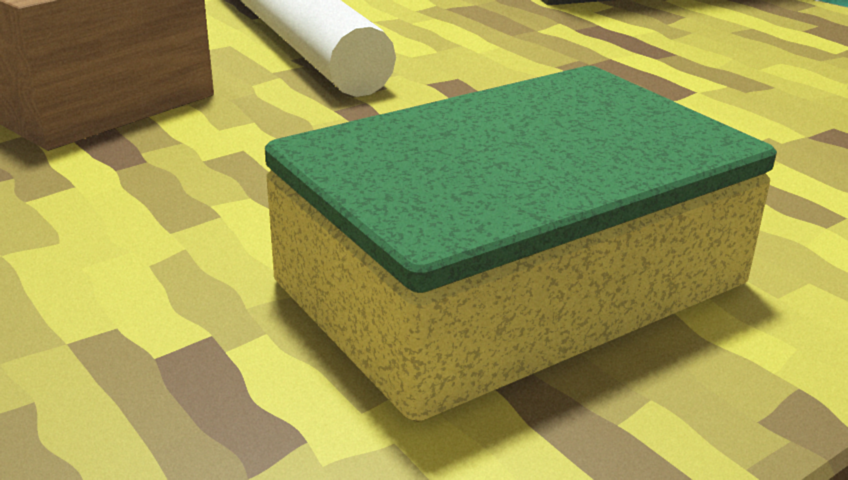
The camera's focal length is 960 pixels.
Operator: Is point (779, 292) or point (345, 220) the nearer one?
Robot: point (345, 220)
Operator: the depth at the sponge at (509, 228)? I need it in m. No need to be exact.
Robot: ~0.18 m
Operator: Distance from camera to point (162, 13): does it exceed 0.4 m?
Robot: no
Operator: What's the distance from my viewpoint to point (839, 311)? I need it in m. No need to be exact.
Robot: ~0.23 m
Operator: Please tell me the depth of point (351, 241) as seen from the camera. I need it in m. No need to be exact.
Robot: ~0.19 m
